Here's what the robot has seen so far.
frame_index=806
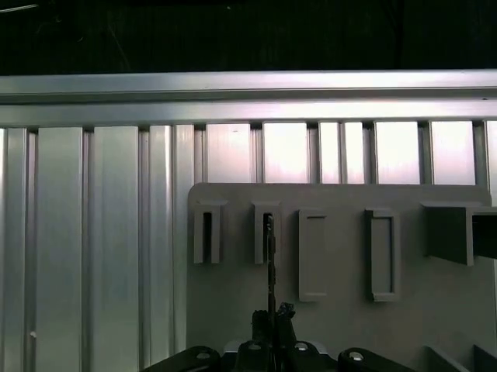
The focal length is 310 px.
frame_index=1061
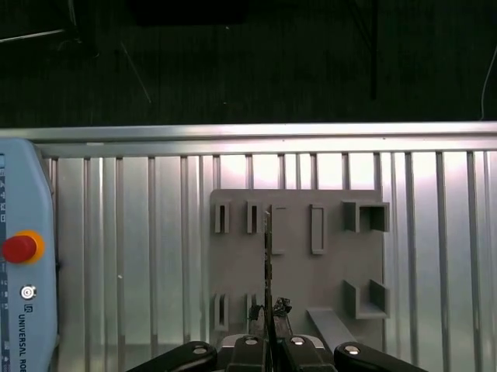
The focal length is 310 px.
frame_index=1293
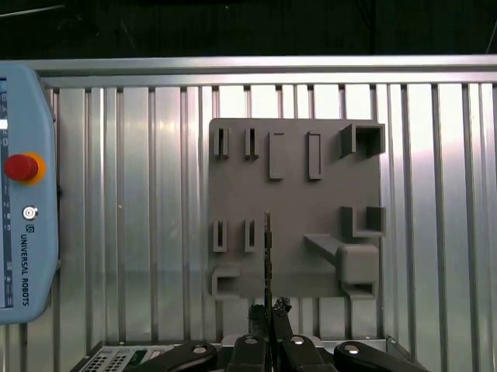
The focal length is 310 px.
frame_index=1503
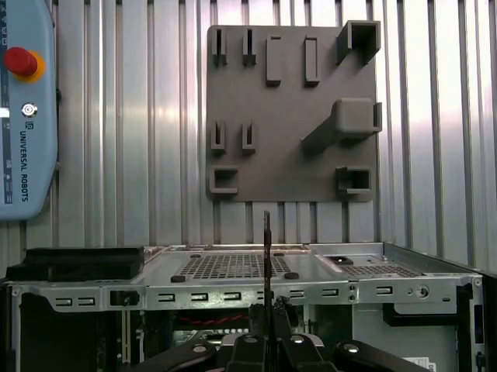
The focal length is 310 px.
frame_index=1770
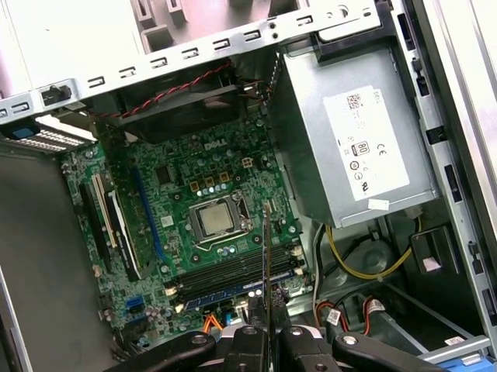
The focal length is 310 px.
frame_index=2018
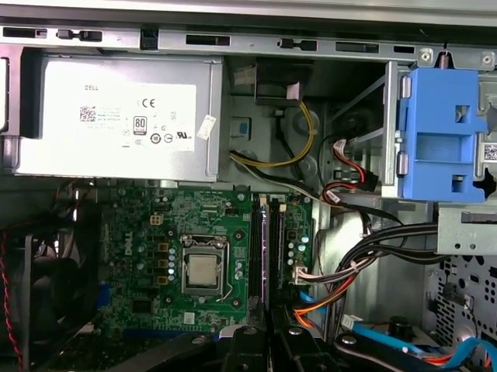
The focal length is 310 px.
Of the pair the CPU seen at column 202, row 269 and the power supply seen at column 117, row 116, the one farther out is the CPU.
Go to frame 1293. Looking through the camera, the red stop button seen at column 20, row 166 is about 322mm away.
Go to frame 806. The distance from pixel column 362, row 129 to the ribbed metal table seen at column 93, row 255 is 205mm.
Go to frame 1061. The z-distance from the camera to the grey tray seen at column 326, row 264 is 366mm.
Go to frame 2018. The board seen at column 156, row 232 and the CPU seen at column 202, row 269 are 65mm apart.
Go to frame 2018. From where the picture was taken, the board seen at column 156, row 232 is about 340mm away.
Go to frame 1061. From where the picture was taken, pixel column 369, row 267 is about 367mm away.
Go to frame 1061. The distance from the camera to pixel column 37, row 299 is 334mm.
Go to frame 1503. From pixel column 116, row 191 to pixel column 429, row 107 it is 401mm.
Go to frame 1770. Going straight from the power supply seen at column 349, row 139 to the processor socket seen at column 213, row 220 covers 190mm.
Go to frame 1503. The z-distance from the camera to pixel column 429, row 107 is 381mm.
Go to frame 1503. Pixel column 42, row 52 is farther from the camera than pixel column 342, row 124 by 108mm.
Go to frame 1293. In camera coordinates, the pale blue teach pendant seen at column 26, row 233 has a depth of 339mm.
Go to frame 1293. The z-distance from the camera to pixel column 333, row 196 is 372mm.
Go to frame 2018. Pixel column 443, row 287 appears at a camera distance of 337mm.
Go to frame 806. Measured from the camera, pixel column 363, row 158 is 217mm away.
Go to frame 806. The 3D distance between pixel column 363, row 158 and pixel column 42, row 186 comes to 225mm.
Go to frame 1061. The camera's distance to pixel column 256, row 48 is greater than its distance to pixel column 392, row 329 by 810mm.
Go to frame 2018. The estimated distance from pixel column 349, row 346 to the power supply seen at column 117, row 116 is 181mm.
